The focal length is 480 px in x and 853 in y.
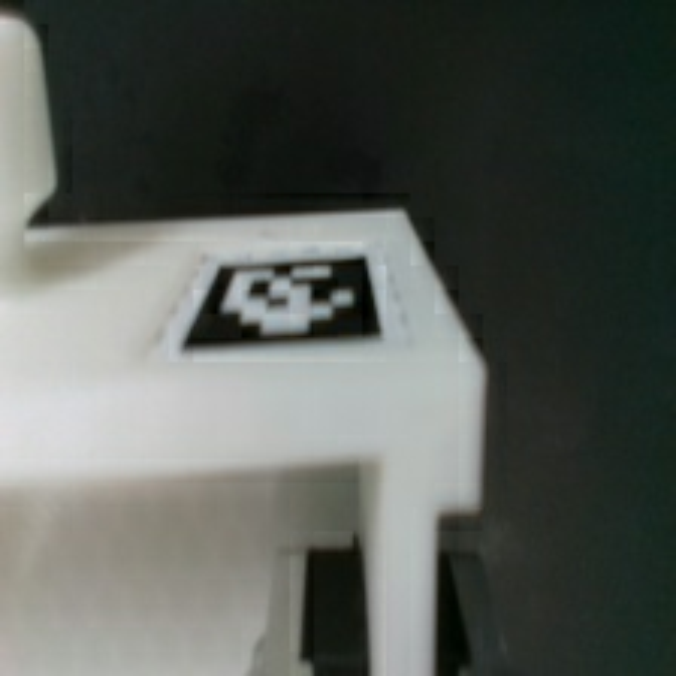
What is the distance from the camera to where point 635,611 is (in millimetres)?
155

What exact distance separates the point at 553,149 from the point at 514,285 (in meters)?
0.022

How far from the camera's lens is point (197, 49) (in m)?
0.117

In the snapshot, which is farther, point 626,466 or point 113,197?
point 626,466

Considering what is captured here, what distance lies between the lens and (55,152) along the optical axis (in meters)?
0.121

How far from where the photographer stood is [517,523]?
0.147 m

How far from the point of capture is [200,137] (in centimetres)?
12.1

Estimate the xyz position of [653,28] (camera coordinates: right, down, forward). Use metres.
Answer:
(0.078, -0.043, 0.119)

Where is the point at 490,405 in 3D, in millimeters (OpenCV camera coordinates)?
(43, 12, 139)

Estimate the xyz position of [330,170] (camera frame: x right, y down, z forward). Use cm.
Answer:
(-0.3, -2.4, 12.4)

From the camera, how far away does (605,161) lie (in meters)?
0.125

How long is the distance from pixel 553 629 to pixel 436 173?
94 millimetres

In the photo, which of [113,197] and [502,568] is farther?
[502,568]

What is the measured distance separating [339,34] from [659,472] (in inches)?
4.71

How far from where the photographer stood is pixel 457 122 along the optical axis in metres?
0.122

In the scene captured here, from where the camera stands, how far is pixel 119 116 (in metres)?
0.120

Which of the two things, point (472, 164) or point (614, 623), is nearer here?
point (472, 164)

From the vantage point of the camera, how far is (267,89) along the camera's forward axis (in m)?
0.119

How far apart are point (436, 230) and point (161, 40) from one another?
0.074 m
